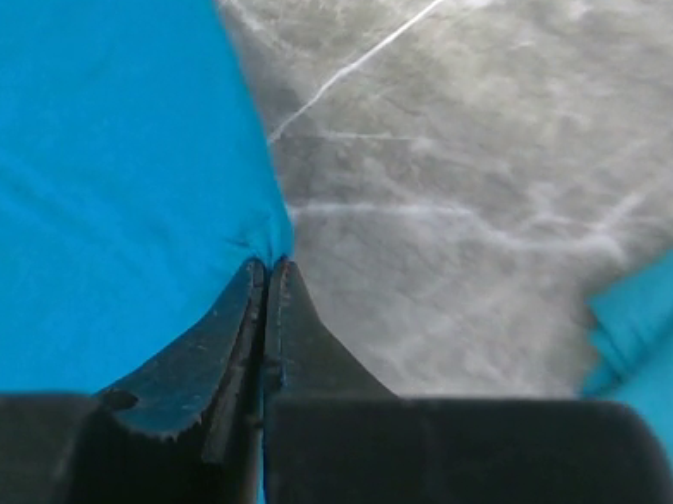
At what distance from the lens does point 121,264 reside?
0.271 metres

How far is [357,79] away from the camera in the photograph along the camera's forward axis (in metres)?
0.261

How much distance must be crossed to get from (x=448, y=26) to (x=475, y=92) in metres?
0.028

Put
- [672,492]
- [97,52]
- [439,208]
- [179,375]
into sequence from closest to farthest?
[672,492] → [179,375] → [97,52] → [439,208]

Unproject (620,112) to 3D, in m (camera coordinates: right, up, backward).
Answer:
(0.115, 0.057, -0.276)

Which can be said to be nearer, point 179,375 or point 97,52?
point 179,375

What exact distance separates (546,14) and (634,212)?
9.2cm

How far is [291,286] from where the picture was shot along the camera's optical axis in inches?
4.94

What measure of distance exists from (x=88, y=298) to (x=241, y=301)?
0.181m

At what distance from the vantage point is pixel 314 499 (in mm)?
32

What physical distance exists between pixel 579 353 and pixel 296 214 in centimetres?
14.0

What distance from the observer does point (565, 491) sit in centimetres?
3.3

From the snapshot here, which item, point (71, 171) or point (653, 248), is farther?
point (653, 248)

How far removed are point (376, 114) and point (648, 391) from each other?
157mm

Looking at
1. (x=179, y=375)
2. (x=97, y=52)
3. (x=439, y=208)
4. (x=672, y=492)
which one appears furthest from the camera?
(x=439, y=208)

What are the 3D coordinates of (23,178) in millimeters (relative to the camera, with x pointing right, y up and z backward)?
(-123, 29, -257)

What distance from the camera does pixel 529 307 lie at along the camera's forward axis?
0.299 metres

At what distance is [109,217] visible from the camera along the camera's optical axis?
0.265 m

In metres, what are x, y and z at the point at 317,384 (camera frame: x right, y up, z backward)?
(-0.002, -0.016, -0.083)

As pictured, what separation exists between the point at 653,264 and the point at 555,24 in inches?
4.23

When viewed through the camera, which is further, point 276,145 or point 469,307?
point 469,307

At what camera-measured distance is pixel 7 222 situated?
262 mm

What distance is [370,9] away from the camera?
9.99 inches
